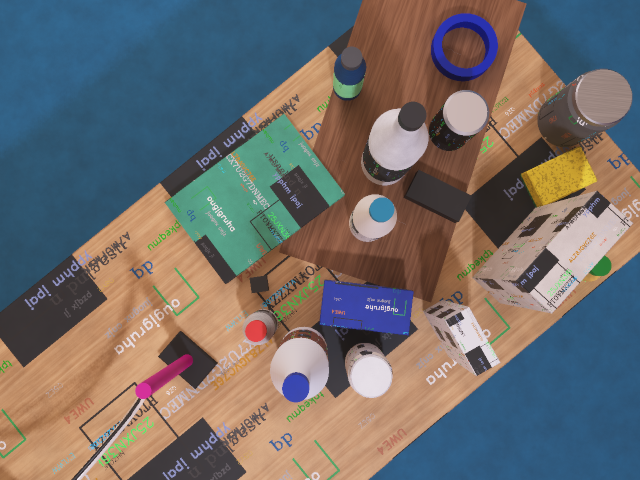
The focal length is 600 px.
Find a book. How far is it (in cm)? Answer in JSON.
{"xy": [254, 198], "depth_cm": 95.0}
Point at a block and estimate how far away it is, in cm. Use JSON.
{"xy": [437, 196], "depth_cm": 93.7}
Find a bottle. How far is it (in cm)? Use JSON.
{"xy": [372, 218], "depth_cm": 74.7}
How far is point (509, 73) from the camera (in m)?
0.977
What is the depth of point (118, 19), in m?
1.655
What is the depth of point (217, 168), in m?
0.952
